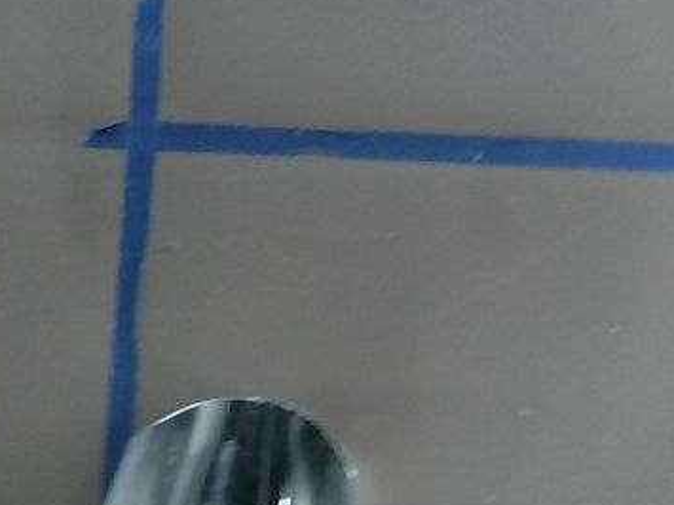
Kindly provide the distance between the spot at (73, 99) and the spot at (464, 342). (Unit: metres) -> Measured in 3D, the distance from the spot at (73, 99) to the spot at (464, 342) is 0.156 meters.
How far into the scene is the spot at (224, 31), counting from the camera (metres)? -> By my estimate, the spot at (224, 31) is 0.301 meters from the camera.
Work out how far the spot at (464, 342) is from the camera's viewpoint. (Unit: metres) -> By my estimate, the spot at (464, 342) is 0.295 meters from the camera.
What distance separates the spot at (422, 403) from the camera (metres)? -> The depth of the spot at (422, 403) is 0.296 meters.
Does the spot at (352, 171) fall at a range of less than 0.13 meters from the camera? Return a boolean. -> false
